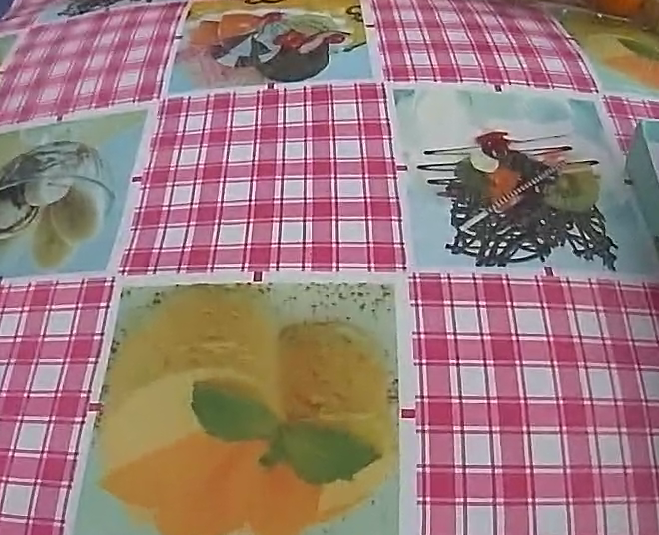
distance camera to the spot at pixel [602, 493] (mm): 194
real distance the spot at pixel [19, 44] to the spot at pixel [602, 493] (mm): 449
nearer of the spot at pixel [427, 474] and the spot at pixel [459, 339]: spot at pixel [427, 474]
the spot at pixel [555, 262] camera depth (mm): 256
